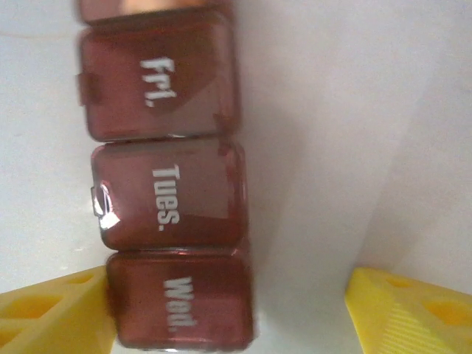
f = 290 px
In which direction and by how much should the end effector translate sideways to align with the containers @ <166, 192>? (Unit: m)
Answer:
left by 0.018
